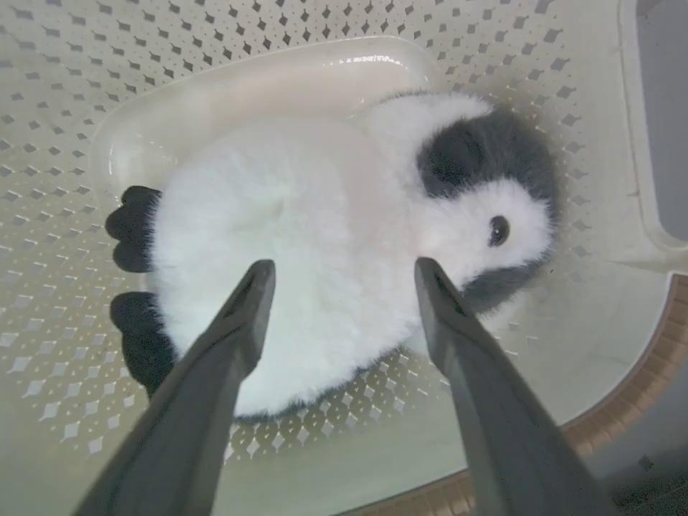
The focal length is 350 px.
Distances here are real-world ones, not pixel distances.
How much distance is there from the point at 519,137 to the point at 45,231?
241 millimetres

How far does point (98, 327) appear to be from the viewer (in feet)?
0.65

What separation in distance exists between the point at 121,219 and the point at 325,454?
149 millimetres

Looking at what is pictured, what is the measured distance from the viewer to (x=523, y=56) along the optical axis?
0.17 m

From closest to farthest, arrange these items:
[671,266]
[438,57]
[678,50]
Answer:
[671,266]
[438,57]
[678,50]

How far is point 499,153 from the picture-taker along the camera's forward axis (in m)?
0.15

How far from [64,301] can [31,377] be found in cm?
4.2

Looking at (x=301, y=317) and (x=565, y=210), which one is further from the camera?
(x=565, y=210)

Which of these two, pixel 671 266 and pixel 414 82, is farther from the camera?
pixel 414 82

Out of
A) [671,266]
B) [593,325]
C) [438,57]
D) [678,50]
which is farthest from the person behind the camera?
[678,50]

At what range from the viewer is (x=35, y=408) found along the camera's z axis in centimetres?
15.0

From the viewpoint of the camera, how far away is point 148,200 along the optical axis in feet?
0.55

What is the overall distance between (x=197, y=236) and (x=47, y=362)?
96mm

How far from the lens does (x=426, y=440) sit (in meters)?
0.15

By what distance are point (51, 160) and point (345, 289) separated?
18.0 cm

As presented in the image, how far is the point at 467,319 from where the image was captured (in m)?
0.08

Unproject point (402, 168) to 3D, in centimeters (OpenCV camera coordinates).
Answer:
(2.5, -4.0, 15.4)

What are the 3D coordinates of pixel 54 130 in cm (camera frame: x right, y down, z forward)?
(-16.0, -7.0, 18.9)

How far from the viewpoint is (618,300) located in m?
0.15

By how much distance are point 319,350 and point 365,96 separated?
186 millimetres

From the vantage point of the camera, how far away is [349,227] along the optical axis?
0.474 ft

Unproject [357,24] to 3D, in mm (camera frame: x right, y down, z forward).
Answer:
(8, -145, 211)
